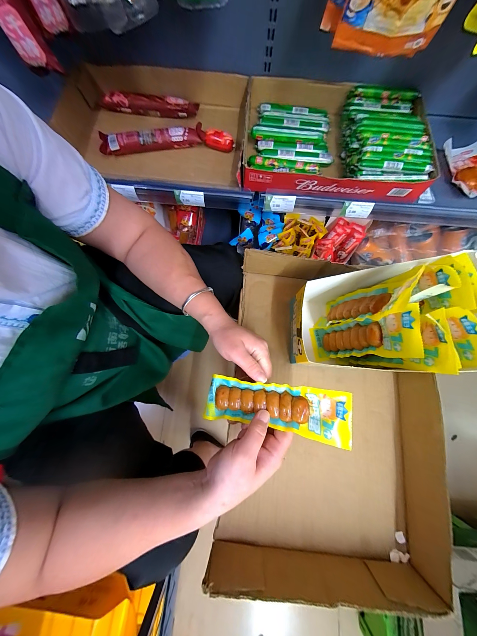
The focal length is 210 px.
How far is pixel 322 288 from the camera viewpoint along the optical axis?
31.8 centimetres

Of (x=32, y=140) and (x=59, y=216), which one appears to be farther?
(x=59, y=216)

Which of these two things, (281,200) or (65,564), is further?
(281,200)

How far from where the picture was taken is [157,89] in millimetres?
567

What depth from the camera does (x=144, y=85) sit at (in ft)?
1.837

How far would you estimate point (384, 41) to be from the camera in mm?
319

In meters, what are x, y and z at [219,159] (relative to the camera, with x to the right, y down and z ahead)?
(-0.046, -0.394, 0.531)

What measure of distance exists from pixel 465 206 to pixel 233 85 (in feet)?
2.094

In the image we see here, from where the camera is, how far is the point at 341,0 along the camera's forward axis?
316mm

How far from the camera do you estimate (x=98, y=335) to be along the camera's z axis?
0.356 meters

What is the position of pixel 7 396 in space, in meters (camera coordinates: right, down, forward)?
(-0.209, 0.071, 0.193)

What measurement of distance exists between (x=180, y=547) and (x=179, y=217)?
2.610 feet

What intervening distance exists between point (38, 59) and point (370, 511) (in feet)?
2.606

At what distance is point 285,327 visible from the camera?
14.69 inches

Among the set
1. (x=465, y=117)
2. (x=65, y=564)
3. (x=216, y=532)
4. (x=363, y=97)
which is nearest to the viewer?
(x=65, y=564)

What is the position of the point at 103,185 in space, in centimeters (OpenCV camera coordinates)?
(-16.4, -16.1, 26.0)

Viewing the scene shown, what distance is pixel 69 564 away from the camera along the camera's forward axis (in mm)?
218

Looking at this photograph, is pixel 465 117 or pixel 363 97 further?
pixel 465 117

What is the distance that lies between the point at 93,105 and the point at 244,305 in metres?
0.672

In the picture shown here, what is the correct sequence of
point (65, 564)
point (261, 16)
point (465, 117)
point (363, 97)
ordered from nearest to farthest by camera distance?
point (65, 564)
point (261, 16)
point (363, 97)
point (465, 117)

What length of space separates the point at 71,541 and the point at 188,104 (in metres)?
0.835

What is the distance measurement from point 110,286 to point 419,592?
0.592 metres

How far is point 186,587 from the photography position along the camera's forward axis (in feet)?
2.158
